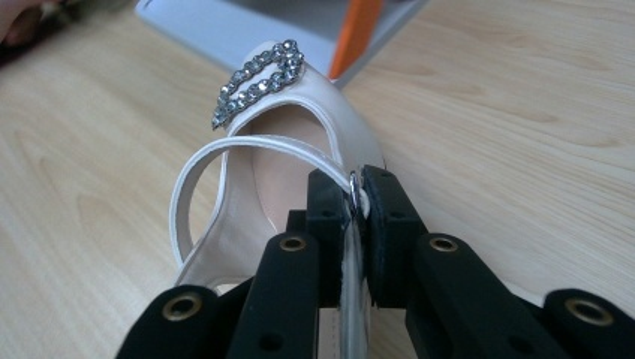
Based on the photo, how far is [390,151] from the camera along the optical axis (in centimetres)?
20.9

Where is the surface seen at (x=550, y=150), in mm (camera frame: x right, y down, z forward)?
(140, -17, 194)

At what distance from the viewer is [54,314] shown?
0.19 metres

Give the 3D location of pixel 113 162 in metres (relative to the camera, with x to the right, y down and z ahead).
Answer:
(-0.150, -0.012, 0.239)

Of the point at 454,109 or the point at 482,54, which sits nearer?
the point at 454,109

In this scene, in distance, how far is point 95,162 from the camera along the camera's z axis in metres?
0.24

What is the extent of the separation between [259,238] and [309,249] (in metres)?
0.10

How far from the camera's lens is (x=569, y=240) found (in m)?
0.17

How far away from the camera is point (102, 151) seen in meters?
0.25

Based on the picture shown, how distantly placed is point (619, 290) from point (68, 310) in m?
0.29

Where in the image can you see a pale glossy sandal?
(300, 135)

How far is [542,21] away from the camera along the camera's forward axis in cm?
24.7

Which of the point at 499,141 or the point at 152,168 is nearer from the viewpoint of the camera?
the point at 499,141

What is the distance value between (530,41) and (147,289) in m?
0.31

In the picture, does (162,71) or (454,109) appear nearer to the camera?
(454,109)

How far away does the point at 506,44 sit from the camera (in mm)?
240

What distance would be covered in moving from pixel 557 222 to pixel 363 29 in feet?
0.55

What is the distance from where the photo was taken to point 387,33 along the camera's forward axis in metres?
0.25
